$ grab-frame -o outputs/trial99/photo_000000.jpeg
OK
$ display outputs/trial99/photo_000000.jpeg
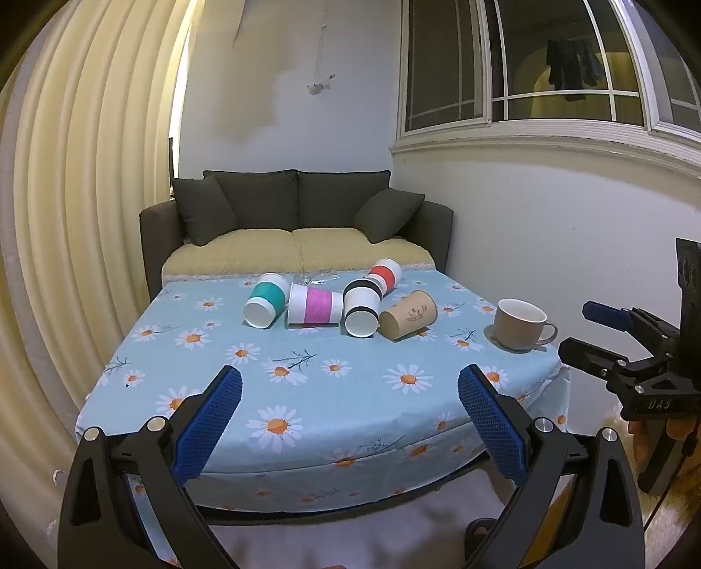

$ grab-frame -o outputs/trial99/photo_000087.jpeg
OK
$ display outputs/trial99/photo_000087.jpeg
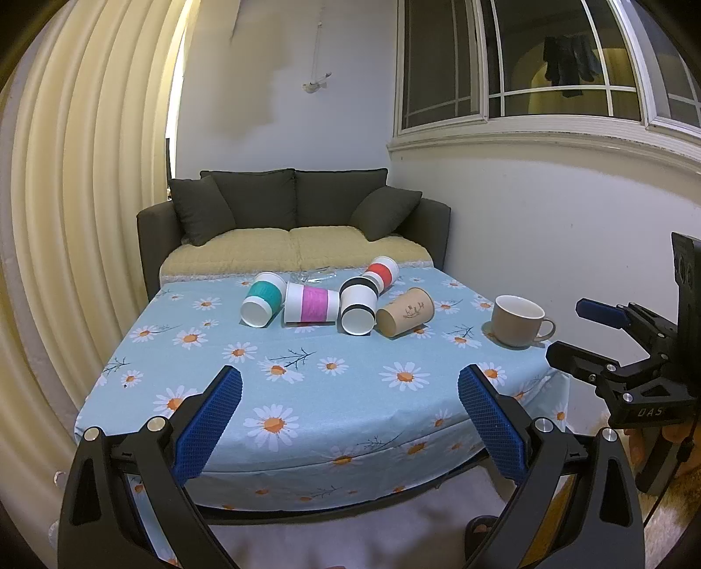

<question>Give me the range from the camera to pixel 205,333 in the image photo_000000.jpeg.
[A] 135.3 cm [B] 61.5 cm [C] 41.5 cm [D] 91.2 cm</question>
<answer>C</answer>
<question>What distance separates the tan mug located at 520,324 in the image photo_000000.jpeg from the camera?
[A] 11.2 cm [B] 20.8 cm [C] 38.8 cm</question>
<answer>C</answer>
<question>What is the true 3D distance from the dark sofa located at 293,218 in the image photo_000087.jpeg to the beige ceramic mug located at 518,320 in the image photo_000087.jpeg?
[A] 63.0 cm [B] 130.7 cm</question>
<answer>B</answer>
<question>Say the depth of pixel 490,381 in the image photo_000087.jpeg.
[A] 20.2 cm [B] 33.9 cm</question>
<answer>B</answer>
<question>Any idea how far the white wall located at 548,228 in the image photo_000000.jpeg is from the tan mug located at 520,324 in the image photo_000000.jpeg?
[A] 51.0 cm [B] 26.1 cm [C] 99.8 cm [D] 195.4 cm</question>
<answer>A</answer>
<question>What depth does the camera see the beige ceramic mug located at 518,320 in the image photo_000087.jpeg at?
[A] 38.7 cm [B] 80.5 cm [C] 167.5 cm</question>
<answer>A</answer>
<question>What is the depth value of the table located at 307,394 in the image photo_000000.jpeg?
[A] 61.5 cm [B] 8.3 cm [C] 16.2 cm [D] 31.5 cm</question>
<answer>D</answer>
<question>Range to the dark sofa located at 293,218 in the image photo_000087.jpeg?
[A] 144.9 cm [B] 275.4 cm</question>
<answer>A</answer>
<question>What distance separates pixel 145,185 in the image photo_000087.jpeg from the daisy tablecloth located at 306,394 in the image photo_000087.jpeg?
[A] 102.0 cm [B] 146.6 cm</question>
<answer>B</answer>
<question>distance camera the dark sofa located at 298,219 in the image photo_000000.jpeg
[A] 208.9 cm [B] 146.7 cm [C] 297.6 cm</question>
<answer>B</answer>
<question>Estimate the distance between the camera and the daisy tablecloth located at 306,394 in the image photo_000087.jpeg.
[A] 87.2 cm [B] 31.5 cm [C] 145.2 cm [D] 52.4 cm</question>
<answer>B</answer>
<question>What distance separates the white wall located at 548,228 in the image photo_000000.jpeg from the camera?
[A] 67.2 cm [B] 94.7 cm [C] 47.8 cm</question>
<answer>A</answer>
